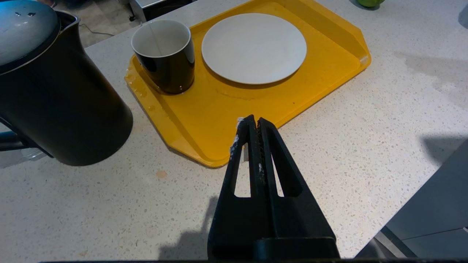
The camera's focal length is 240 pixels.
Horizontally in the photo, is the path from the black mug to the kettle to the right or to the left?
Left.

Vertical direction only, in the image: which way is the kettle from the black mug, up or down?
Down.

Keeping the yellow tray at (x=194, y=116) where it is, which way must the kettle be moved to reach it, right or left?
Right.

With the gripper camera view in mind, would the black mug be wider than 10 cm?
No.

